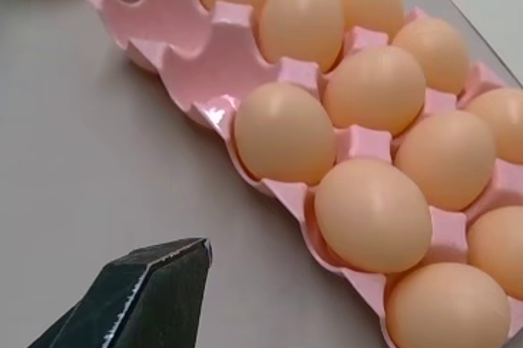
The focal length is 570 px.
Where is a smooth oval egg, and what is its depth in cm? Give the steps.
Location: (284, 131)
Edges: (234, 127), (334, 137)
Size in the image = √((334 − 234)² + (137 − 127)²) = 100 px
True size ≈ 3.8 cm
Depth = focal length × true size ÷ size in the image = 570 × 3.8 ÷ 100 = 21.7 cm
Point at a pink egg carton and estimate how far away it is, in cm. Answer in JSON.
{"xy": [204, 53], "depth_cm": 24.9}
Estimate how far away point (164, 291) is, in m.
0.077
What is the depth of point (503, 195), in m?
0.237
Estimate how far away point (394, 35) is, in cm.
27.8
